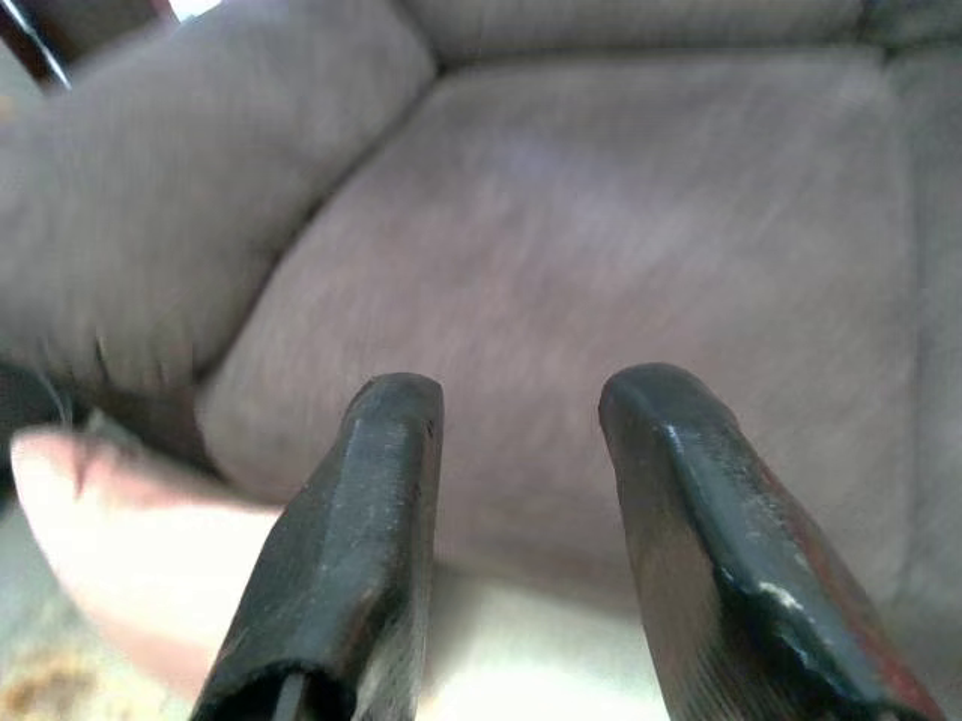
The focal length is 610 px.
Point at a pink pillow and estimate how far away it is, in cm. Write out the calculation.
Position in the image: (136, 526)
Endpoints: (85, 613), (156, 456)
Apparent span = √((156 − 85)² + (613 − 456)²) = 172 px
Physical span ≈ 16.1 cm
Distance = focal length × physical span / apparent span = 610 × 16.1 / 172 = 57.1 cm
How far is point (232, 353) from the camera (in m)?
0.488
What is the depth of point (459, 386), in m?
0.413
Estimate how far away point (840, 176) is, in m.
0.443
